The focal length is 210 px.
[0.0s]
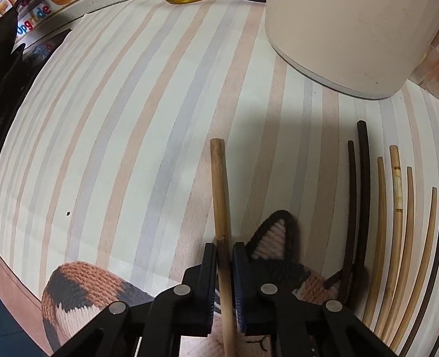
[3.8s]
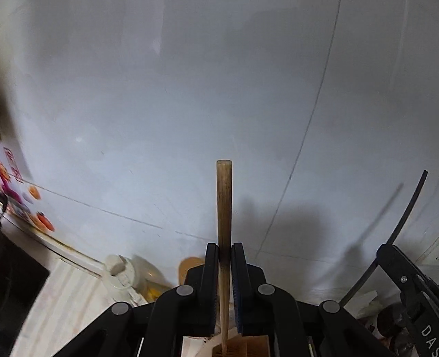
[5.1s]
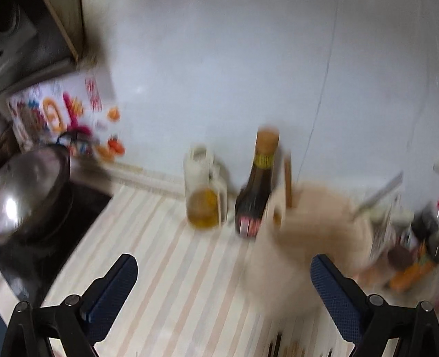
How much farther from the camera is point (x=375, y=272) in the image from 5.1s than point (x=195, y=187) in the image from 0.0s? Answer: 15.0 centimeters
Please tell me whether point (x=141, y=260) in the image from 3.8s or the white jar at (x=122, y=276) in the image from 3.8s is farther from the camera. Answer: point (x=141, y=260) in the image from 3.8s
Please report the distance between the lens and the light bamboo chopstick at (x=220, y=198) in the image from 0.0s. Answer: ~12.9 centimeters
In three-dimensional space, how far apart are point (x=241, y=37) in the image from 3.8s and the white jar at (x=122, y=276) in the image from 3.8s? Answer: ~28.6 centimeters
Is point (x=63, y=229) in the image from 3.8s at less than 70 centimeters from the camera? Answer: yes
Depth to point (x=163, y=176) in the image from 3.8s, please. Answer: ~19.1 centimeters
